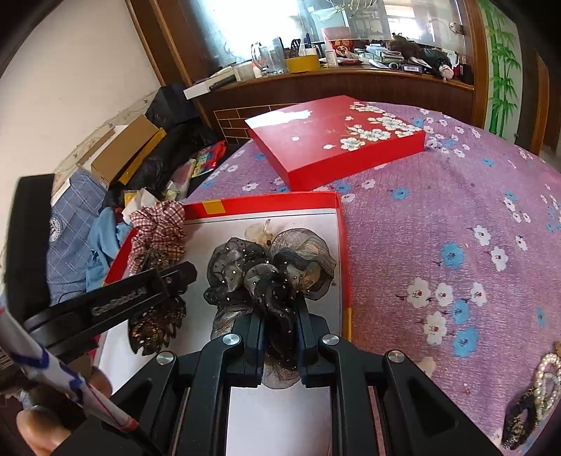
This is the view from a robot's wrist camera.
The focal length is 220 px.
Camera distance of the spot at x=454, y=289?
136 mm

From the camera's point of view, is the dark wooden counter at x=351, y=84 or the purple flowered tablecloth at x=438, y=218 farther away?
The dark wooden counter

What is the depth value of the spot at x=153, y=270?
100 mm

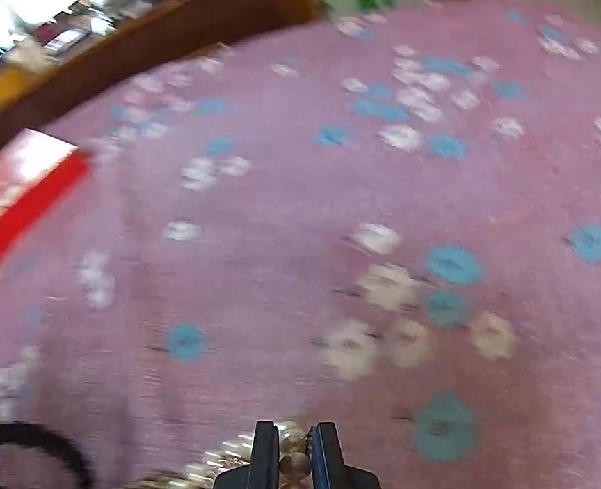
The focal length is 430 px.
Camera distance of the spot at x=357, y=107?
321 mm

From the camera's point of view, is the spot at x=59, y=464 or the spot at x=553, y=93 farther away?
The spot at x=553, y=93

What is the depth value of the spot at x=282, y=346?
190 mm

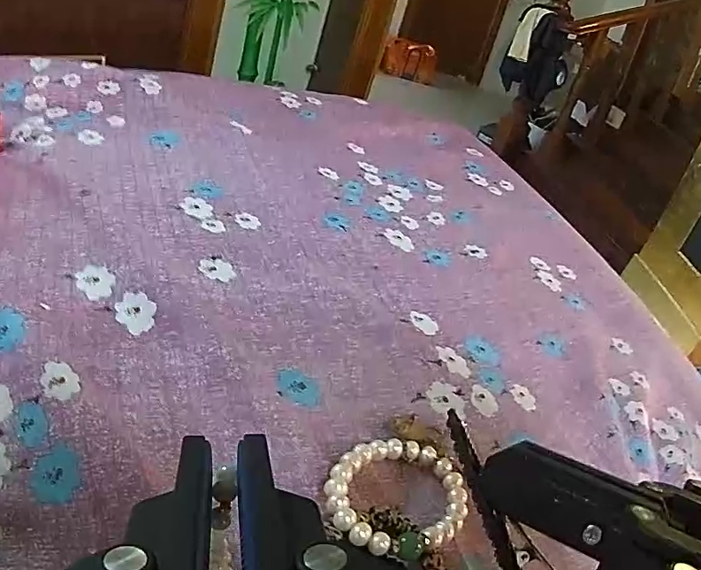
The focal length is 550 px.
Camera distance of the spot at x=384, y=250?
401 mm

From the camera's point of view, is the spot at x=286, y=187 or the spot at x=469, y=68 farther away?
The spot at x=469, y=68

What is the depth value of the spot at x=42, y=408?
201 mm

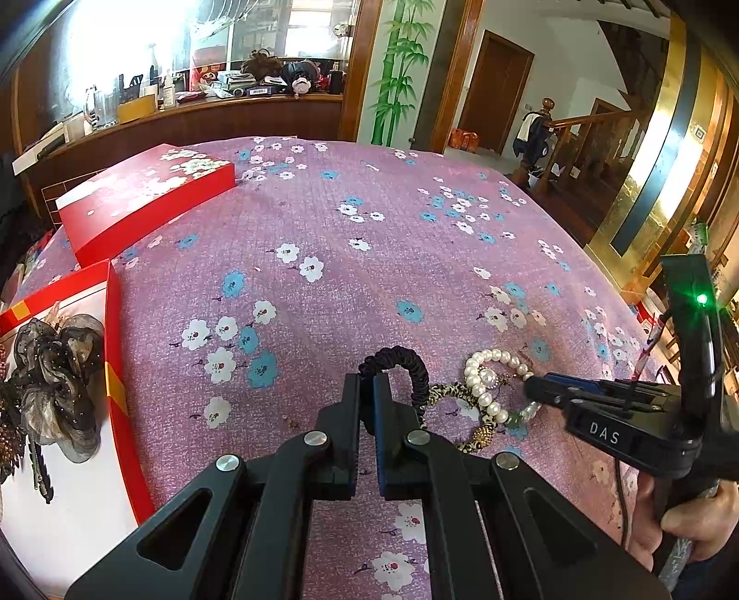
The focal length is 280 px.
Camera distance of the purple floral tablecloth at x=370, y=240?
291 mm

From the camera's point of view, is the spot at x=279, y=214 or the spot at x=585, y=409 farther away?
The spot at x=279, y=214

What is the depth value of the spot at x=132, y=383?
144 mm

